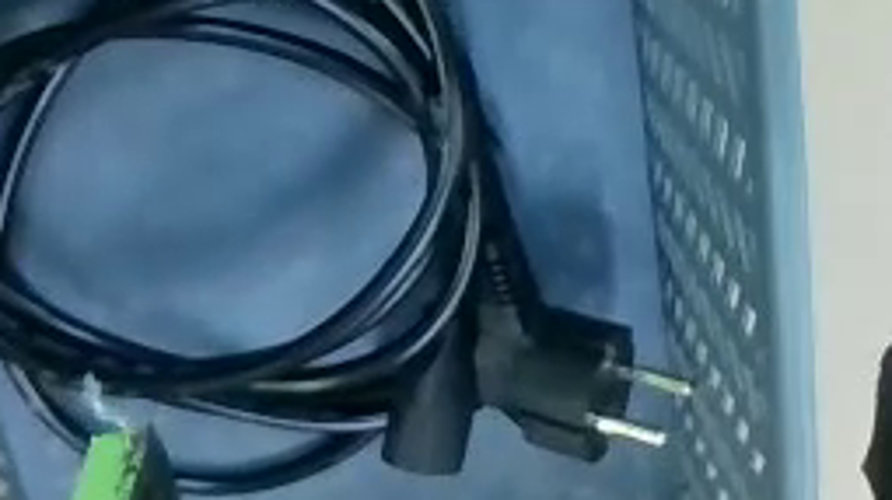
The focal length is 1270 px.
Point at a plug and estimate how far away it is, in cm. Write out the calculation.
Pixel: (561, 372)
Opposite edges: (556, 452), (595, 318)
Size in pixels = √((595 − 556)² + (452 − 318)²) = 140 px
Actual size ≈ 3.5 cm
Depth = focal length × actual size / size in pixels = 1270 × 3.5 / 140 = 31.8 cm
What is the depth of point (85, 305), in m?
0.342
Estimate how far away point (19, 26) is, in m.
0.313
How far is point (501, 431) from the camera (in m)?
0.365
